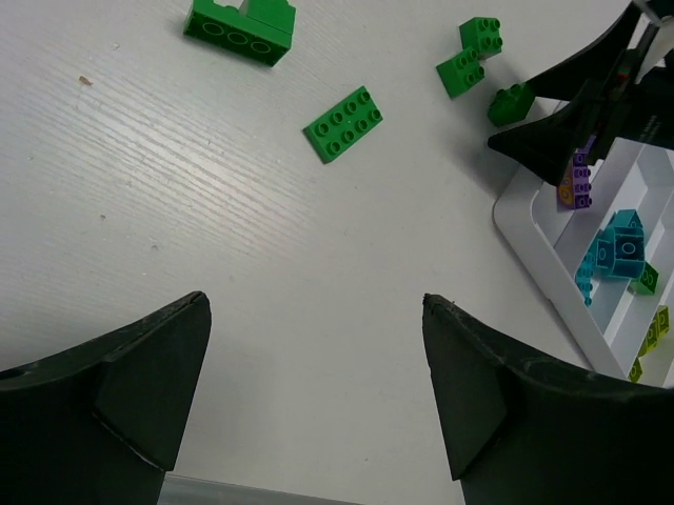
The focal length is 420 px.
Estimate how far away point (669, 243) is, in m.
0.589
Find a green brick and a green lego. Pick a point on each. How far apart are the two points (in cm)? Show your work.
Green brick: at (480, 32), depth ≈ 37.8 cm
Green lego: at (354, 116), depth ≈ 32.2 cm
Difference in the image plane ≈ 15.5 cm
Depth difference = 37.8 - 32.2 = 5.6 cm
Distance = sqrt(difference in the image plane^2 + depth difference^2) = sqrt(15.5^2 + 5.6^2) = 16.5 cm
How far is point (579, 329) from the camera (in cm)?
46.8
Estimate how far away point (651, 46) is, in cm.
29.1
